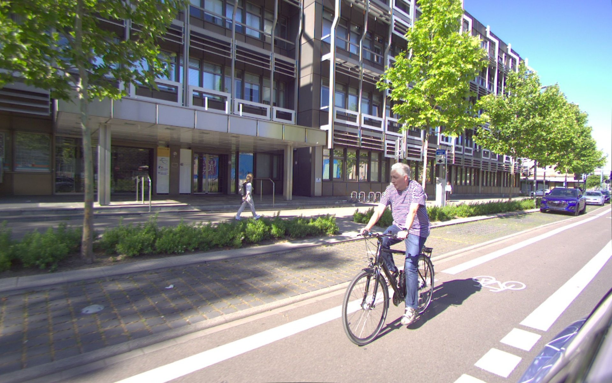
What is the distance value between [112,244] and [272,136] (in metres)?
7.98

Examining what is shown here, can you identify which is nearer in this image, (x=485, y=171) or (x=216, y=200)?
(x=216, y=200)

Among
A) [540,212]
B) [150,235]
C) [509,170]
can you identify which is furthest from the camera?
[509,170]

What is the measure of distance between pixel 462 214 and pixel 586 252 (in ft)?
23.8

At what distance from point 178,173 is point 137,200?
478cm

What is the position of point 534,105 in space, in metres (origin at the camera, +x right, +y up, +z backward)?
(14.33, 4.90, -19.52)

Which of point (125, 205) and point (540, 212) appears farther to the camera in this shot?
point (540, 212)

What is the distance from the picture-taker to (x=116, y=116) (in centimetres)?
943

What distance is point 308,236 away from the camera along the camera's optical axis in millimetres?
8382

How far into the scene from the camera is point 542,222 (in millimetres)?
13769

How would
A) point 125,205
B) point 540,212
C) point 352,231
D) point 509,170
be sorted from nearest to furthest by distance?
1. point 352,231
2. point 125,205
3. point 540,212
4. point 509,170

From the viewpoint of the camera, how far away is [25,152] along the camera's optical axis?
1312 centimetres

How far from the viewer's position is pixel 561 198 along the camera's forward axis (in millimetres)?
19491

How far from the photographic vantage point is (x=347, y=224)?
10.2 metres

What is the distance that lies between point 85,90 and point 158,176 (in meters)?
11.2

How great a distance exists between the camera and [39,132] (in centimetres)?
1323

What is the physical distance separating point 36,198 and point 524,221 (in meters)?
19.4

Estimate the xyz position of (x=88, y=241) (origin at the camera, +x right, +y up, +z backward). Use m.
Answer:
(-4.17, -1.01, -6.18)

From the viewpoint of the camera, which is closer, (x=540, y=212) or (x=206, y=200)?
(x=206, y=200)

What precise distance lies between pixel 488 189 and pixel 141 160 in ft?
133

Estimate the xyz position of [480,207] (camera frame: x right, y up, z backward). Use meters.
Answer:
(8.90, -0.95, -15.74)

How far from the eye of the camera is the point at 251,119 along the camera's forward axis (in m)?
12.3

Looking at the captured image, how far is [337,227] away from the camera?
353 inches
